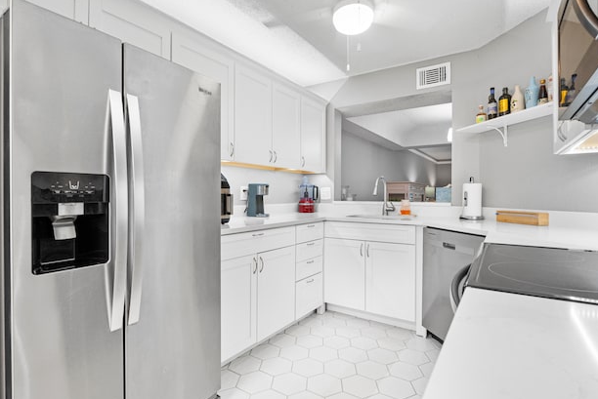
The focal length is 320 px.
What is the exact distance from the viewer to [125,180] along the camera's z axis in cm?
113

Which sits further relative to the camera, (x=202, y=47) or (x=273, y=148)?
(x=273, y=148)

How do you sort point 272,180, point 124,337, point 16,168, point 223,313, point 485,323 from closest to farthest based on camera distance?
1. point 485,323
2. point 16,168
3. point 124,337
4. point 223,313
5. point 272,180

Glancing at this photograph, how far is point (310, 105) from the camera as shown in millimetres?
3245

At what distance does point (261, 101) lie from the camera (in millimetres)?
2615

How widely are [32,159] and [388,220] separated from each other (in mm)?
2190

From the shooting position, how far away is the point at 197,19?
7.36 feet

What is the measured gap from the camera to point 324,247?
110 inches

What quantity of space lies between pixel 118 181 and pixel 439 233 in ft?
6.47

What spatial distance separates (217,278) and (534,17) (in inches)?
106

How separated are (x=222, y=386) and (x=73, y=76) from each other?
64.4 inches

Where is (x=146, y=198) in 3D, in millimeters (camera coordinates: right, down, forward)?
(-594, -4, 1227)

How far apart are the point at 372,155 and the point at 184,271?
468 centimetres

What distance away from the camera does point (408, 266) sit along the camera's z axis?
2427mm

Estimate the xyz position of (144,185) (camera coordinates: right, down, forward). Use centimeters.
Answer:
(-59, -5, 121)

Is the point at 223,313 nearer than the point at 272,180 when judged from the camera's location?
Yes

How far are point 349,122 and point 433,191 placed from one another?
4.85 feet

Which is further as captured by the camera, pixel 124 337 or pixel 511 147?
pixel 511 147

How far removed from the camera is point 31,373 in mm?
935

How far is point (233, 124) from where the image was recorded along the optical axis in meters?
2.35

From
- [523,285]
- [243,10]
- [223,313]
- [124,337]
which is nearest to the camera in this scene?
[523,285]

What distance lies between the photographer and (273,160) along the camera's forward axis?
2.76 m

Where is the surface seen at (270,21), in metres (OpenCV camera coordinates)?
(-0.21, -1.29, 2.28)
